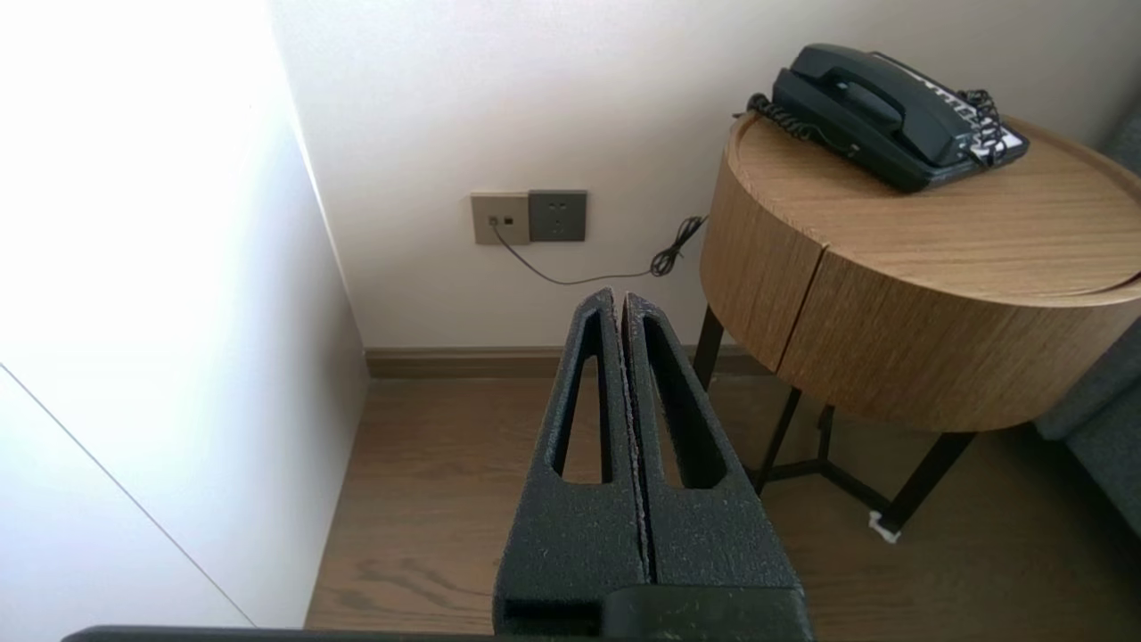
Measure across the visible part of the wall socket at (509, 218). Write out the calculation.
Physical span ≈ 8.8 cm
Endpoints: (474, 219), (529, 218)
Span in pixels = √((529 - 474)² + (219 - 218)²) = 55 px
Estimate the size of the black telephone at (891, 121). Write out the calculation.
Physical span ≈ 24.0 cm
Endpoints: (776, 80), (1007, 163)
Span in pixels = √((1007 - 776)² + (163 - 80)²) = 245 px
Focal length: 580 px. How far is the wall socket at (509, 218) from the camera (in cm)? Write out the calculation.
Distance from the camera = focal length · physical span / span in pixels = 580 · 8.8 / 55 = 92.8 cm
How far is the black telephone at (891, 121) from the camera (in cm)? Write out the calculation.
Distance from the camera = focal length · physical span / span in pixels = 580 · 24.0 / 245 = 56.8 cm
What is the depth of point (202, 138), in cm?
59.2
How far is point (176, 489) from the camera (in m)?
0.56
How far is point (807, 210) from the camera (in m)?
0.52
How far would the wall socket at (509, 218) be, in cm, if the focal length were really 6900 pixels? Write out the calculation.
Distance from the camera = focal length · physical span / span in pixels = 6900 · 8.8 / 55 = 1104.0 cm
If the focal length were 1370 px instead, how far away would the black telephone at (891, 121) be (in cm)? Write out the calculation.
Distance from the camera = focal length · physical span / span in pixels = 1370 · 24.0 / 245 = 134.2 cm
